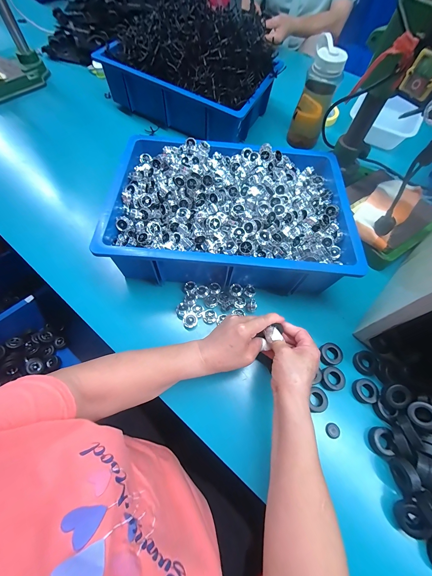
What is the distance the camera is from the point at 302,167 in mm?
539

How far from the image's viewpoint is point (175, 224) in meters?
0.427

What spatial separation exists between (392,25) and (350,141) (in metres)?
0.179

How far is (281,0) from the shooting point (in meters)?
1.142

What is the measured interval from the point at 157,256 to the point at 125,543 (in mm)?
317

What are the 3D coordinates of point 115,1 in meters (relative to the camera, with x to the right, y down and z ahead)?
(-0.421, -1.201, 0.984)

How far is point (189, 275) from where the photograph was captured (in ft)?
1.523

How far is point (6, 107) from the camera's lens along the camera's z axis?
799 mm

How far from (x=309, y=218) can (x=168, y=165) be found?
29.1 centimetres

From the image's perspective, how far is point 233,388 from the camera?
0.408 metres

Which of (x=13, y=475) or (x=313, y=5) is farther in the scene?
(x=313, y=5)

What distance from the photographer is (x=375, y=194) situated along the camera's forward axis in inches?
21.19

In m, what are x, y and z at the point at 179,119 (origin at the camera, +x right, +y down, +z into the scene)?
(-0.106, -0.487, 0.678)

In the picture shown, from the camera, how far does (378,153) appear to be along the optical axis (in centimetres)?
73.4

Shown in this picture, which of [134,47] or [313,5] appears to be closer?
[134,47]

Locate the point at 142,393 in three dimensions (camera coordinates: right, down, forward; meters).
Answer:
(-0.109, 0.157, 0.348)

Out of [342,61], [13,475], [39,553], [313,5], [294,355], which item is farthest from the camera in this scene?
[313,5]

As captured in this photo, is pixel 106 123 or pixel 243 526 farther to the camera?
pixel 106 123

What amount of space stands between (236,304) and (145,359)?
19.1 centimetres

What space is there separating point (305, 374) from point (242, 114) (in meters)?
0.623

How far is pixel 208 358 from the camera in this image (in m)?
0.340

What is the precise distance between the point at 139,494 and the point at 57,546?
4.46 inches

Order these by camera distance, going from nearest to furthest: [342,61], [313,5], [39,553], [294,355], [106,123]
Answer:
[39,553], [294,355], [342,61], [106,123], [313,5]
